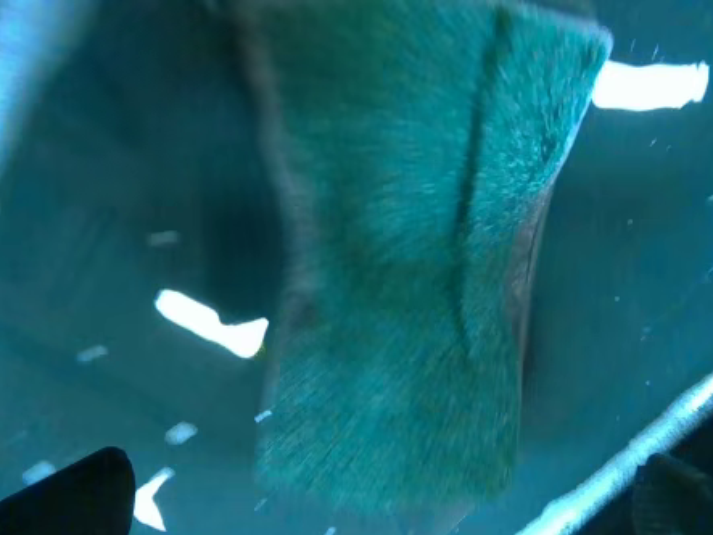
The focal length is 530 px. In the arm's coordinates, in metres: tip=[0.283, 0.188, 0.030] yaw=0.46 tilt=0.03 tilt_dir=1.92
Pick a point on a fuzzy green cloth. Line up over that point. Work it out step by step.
Fuzzy green cloth: pixel (416, 242)
Spot straight below the gripper: (380, 379)
Gap right in the picture: about 0.007 m
Gap up in the picture: about 0.034 m
Picture right, in the arm's axes = (cos(yaw), sin(yaw)) = (cos(0.46), sin(0.46)) = (0.896, 0.444)
Picture up, in the arm's axes = (-sin(yaw), cos(yaw)) = (-0.444, 0.896)
Move = gap right * picture right + gap up * picture up = 0.007 * (0.896, 0.444) + 0.034 * (-0.444, 0.896) = (-0.009, 0.034) m
Goal = tip + move = (0.283, 0.188) + (-0.009, 0.034) = (0.274, 0.222) m
Length of the move = sqrt((-0.009)^2 + 0.034^2) = 0.035 m
Lined up already (within 0.02 m)? 0.035 >= 0.02, so no
